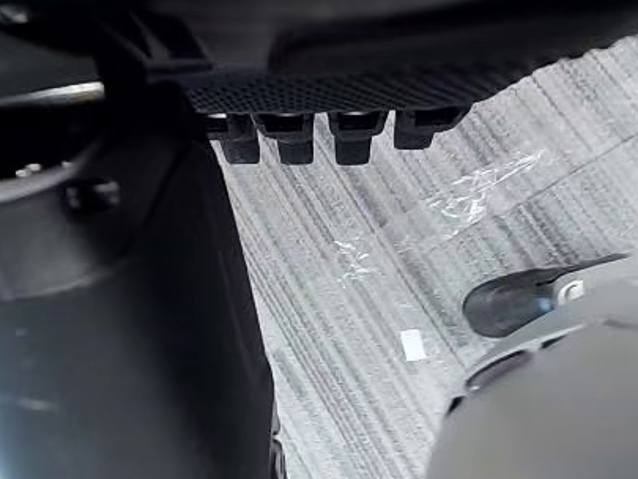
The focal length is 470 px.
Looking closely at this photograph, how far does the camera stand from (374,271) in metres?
0.63

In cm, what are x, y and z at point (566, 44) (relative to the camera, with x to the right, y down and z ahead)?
(3.0, -2.4, 5.7)

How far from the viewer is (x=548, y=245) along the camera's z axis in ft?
1.88

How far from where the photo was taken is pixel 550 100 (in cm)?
57.3

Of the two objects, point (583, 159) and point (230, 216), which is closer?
point (230, 216)

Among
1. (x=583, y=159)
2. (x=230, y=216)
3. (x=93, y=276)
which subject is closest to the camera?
(x=93, y=276)

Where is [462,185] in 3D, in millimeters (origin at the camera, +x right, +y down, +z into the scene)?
(180, -69, 601)

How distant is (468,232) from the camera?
0.60m

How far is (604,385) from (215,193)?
0.577 feet

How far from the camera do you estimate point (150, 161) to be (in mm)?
51

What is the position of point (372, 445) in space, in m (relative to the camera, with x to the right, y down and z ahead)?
(0.069, 0.268, 0.634)

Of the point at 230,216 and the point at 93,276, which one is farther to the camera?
the point at 230,216

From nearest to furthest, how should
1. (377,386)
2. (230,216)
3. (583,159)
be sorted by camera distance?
(230,216)
(583,159)
(377,386)

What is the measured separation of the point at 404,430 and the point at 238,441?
609mm

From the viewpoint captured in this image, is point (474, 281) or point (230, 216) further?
point (474, 281)

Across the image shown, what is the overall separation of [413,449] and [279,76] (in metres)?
0.64

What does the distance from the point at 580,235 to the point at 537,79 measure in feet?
0.63

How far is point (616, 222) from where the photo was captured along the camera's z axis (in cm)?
55.3

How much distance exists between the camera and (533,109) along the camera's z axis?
0.58 m

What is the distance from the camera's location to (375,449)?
632mm

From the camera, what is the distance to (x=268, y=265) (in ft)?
2.21

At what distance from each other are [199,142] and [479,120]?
594mm

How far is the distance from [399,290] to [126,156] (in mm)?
593
